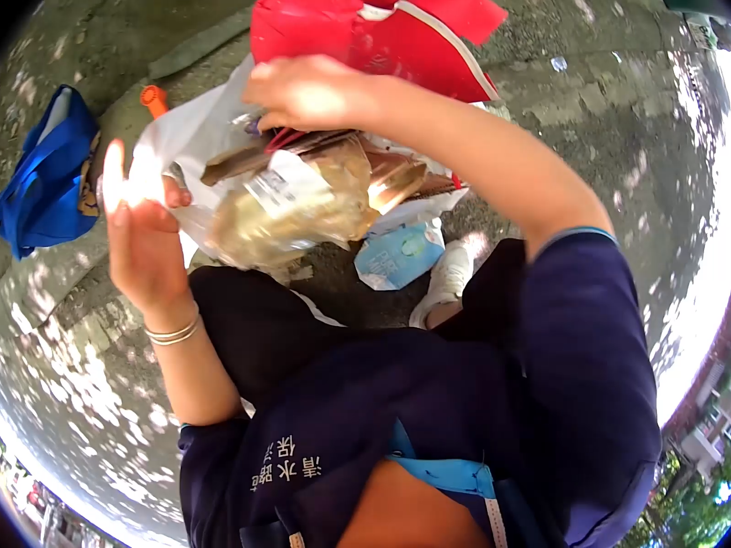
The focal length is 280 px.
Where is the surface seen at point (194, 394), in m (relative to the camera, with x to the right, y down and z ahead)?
(-0.189, 0.131, 0.247)

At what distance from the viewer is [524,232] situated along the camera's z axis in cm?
19.5

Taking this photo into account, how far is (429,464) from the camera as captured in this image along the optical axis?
14.9 centimetres

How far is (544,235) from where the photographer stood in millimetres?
191

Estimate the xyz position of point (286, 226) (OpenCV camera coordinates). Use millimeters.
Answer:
(-44, -26, 151)

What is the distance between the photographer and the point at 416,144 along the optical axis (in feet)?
0.696

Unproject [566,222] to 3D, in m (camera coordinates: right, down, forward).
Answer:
(0.165, -0.043, 0.186)

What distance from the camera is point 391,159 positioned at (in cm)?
28.4

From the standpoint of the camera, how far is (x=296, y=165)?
0.167m

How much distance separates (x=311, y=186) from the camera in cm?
15.6

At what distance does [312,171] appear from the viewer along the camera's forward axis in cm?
16.3

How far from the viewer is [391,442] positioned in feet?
0.640
